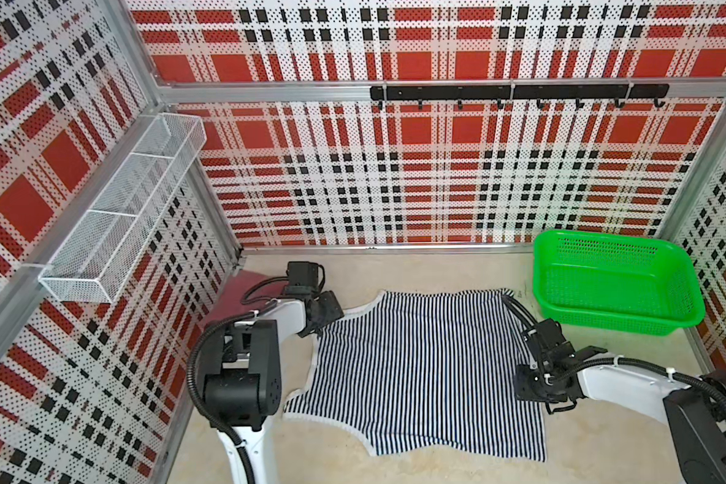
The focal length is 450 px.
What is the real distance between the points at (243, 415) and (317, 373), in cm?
41.8
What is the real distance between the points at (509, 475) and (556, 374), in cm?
27.6
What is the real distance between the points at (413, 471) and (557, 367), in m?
0.354
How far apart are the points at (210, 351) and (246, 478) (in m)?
0.178
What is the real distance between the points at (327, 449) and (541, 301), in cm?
55.4
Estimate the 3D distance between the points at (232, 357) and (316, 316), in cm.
24.8
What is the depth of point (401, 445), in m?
0.880
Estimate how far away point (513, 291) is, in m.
1.125
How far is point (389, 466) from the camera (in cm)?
86.7
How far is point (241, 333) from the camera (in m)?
0.620
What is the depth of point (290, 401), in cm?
92.8
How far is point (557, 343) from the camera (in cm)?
76.4
